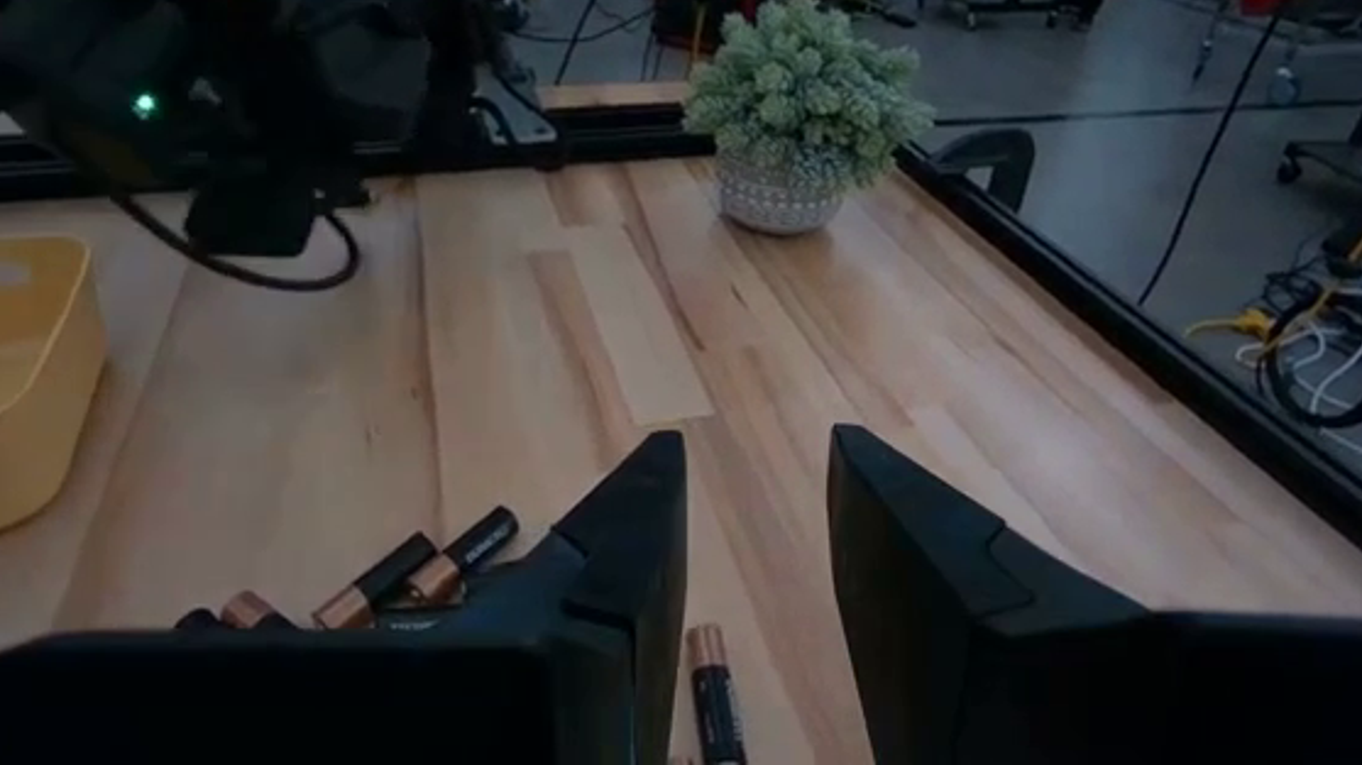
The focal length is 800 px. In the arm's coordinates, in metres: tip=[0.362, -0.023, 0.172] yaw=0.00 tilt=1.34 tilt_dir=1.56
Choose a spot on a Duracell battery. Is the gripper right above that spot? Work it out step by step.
Duracell battery: at (720, 729)
Going straight down, the gripper lands: below the picture
Error right in the picture ~ 0.013 m
Error up in the picture ~ 0.061 m
Picture right, in the arm's axes = (cos(yaw), sin(yaw)) = (cos(0.00), sin(0.00)) = (1.000, 0.000)
Picture up, in the arm's axes = (-sin(yaw), cos(yaw)) = (0.000, 1.000)
Move = error right * picture right + error up * picture up = 0.013 * (1.000, 0.000) + 0.061 * (0.000, 1.000) = (0.013, 0.061) m
New position = tip + move = (0.362, -0.023) + (0.013, 0.061) = (0.375, 0.038) m
Length of the move = sqrt(0.013**2 + 0.061**2) = 0.062 m
Lined up (within 0.02 m)? 0.062 >= 0.02, so no
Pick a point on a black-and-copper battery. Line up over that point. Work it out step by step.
Black-and-copper battery: at (438, 582)
Going straight down, the gripper lands: below the picture
Error right in the picture ~ -0.090 m
Error up in the picture ~ 0.115 m
Picture right, in the arm's axes = (cos(yaw), sin(yaw)) = (cos(0.00), sin(0.00)) = (1.000, 0.000)
Picture up, in the arm's axes = (-sin(yaw), cos(yaw)) = (0.000, 1.000)
Move = error right * picture right + error up * picture up = -0.090 * (1.000, 0.000) + 0.115 * (0.000, 1.000) = (-0.090, 0.115) m
New position = tip + move = (0.362, -0.023) + (-0.090, 0.115) = (0.272, 0.092) m
Length of the move = sqrt((-0.090)**2 + 0.115**2) = 0.146 m
Already lined up (within 0.02 m)? 0.146 >= 0.02, so no
